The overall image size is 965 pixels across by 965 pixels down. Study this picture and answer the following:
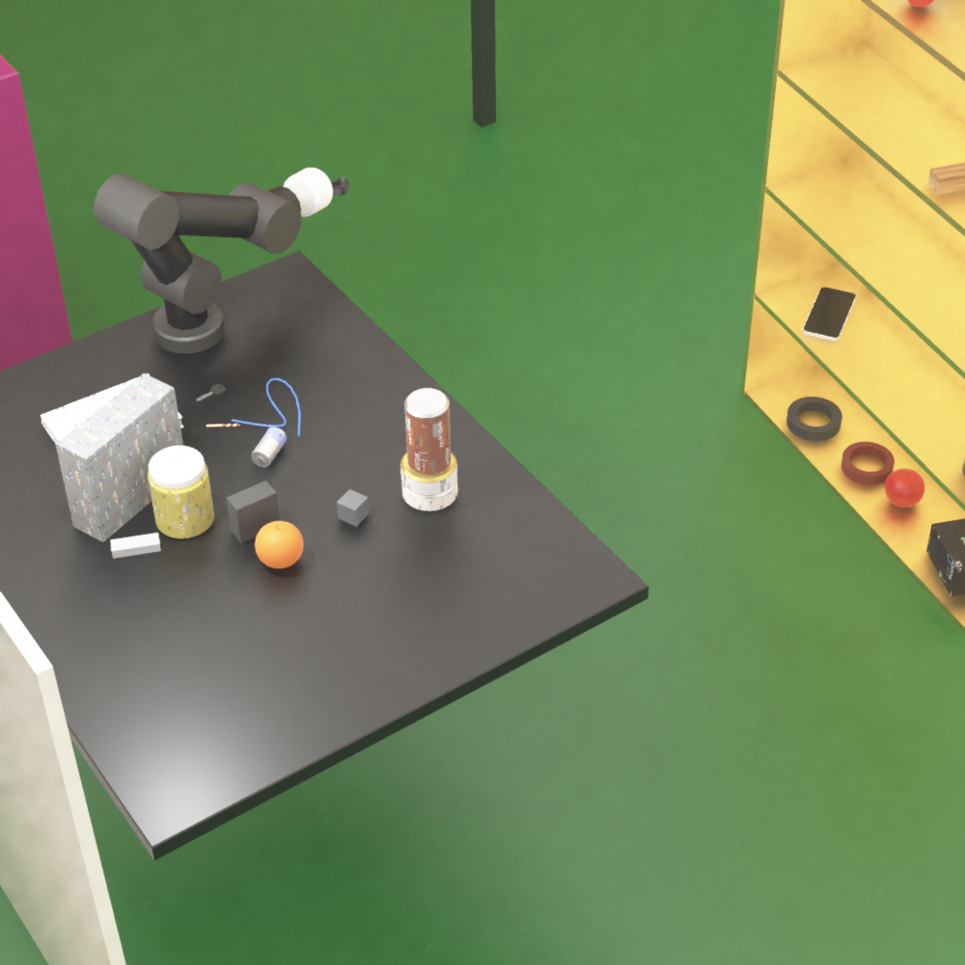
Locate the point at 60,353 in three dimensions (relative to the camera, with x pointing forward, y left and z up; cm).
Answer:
(328.7, 70.7, 21.6)

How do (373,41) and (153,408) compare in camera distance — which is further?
(373,41)

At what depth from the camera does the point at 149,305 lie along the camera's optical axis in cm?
442.9

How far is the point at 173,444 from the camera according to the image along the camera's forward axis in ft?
9.883

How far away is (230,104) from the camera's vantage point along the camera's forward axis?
197.98 inches

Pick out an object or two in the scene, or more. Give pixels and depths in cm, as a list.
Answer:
- battery (268,447): 306.5 cm
- box (117,455): 290.2 cm

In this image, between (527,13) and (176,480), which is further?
(527,13)

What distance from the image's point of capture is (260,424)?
3147mm

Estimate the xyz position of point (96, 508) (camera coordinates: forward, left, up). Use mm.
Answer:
(2910, 573, -38)

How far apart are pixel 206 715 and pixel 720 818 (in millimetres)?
1061

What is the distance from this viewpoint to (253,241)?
325.0 cm

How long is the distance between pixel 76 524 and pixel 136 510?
0.092m

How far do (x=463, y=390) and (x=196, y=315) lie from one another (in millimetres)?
1040

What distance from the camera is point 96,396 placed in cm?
317.4

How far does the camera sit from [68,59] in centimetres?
519.9

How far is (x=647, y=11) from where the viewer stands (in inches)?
210.33

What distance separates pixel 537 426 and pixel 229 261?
2.990 feet
